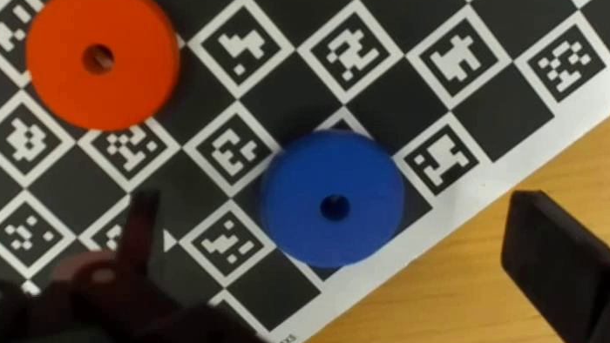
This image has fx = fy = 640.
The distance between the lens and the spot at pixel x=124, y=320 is 100 mm.
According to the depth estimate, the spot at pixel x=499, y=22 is 169 mm from the camera.
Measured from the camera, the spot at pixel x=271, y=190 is 167 mm away.
